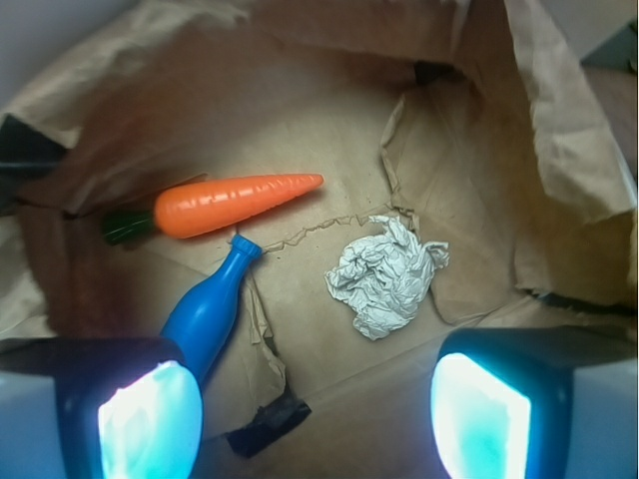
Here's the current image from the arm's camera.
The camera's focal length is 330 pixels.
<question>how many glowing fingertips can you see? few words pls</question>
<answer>Two glowing fingertips</answer>
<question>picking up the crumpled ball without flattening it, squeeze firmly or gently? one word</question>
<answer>Gently</answer>
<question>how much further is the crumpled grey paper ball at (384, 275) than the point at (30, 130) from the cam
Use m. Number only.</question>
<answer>0.069</answer>
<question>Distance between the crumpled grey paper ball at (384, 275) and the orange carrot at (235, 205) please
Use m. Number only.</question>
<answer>0.090</answer>
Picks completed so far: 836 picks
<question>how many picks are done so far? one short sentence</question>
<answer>836 picks are done so far.</answer>
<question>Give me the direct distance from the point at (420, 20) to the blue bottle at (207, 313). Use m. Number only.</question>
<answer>0.165</answer>
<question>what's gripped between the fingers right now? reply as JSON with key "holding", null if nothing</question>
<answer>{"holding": null}</answer>
